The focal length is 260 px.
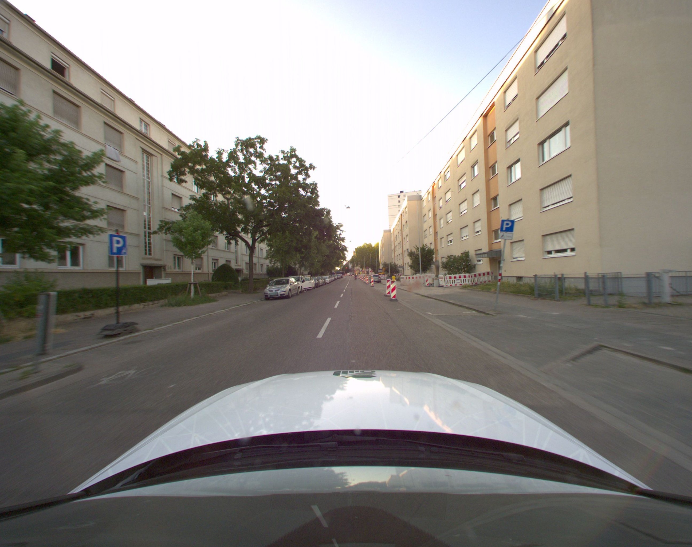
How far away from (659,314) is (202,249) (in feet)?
65.8

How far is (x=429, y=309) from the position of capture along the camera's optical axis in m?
10.8

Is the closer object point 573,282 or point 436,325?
point 436,325

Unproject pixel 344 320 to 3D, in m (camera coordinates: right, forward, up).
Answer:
(-0.20, 8.74, -1.62)

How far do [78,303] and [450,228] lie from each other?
33.2 metres

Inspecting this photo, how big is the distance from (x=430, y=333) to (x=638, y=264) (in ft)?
40.4

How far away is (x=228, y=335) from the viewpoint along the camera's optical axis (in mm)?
6729

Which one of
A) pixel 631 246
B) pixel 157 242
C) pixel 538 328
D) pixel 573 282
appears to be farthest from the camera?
pixel 157 242

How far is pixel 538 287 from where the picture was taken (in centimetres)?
1214

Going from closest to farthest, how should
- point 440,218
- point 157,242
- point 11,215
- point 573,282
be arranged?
point 11,215, point 573,282, point 157,242, point 440,218

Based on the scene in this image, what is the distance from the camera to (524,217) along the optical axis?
1744 cm

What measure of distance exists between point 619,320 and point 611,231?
25.1ft

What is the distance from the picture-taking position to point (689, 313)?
7154 mm

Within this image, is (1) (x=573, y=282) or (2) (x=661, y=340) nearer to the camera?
(2) (x=661, y=340)

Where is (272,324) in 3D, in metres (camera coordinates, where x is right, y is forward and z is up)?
(-2.48, 8.19, -1.65)

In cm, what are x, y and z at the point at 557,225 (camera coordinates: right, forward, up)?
(1151, 1443, 258)

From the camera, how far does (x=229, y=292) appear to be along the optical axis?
77.9 ft

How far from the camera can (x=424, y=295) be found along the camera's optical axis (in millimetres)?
17011

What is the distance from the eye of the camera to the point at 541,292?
39.5 ft

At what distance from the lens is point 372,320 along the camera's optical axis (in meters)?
8.63

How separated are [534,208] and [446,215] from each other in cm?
1849

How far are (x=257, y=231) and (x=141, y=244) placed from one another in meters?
10.5

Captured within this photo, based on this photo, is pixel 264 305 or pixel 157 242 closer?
pixel 264 305
